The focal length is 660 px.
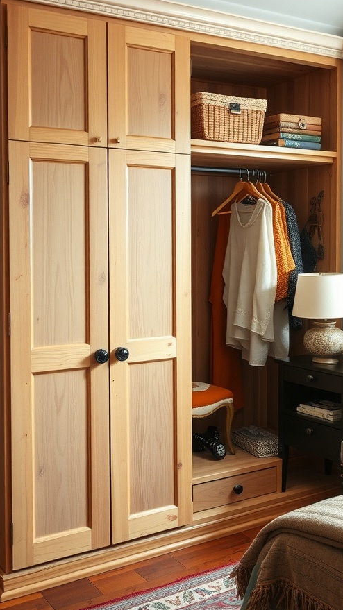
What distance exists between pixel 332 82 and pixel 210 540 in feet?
8.09

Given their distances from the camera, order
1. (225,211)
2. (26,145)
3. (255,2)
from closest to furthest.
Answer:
(26,145)
(255,2)
(225,211)

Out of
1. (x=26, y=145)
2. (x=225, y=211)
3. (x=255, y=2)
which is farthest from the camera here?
(x=225, y=211)

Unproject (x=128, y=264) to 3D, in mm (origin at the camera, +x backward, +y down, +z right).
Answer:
(-2873, -180, -190)

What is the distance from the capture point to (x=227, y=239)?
12.1 ft

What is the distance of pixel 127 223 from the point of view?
2.86 m

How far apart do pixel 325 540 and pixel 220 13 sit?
2328 mm

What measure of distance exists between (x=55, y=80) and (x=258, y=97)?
1681 millimetres

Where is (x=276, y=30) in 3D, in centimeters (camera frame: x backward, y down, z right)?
(-318, -135, 52)

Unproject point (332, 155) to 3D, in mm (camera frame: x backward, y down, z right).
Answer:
(-3521, -809, 875)

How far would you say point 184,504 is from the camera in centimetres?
308

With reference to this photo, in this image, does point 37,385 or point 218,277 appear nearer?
point 37,385

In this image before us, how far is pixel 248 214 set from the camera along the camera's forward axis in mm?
3513

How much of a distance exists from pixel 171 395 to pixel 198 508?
0.60m

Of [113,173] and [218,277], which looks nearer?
[113,173]

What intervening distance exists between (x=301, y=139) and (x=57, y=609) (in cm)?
249

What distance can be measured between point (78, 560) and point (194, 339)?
1394mm

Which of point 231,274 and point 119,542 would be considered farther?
point 231,274

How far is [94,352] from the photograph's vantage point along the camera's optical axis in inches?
110

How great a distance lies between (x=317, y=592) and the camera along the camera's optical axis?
1716 millimetres

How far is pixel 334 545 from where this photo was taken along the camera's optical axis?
1.72 metres

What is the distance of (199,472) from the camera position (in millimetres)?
3244

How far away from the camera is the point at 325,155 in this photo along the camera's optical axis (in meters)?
3.49
